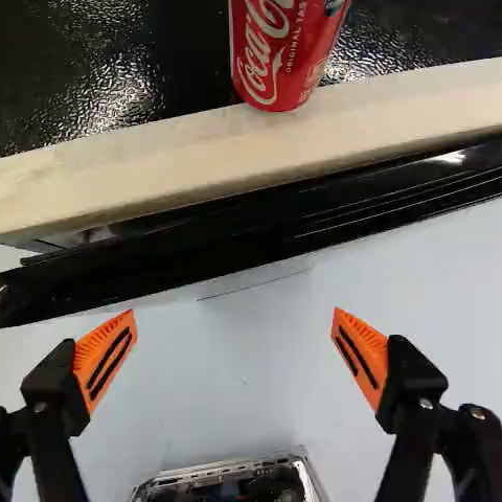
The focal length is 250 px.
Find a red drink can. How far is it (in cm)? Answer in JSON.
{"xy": [276, 52], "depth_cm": 11.7}
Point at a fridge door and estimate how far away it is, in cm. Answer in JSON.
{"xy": [202, 253], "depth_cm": 15.0}
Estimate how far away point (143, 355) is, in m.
0.889
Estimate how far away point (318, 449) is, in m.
0.847
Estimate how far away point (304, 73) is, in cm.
13.0
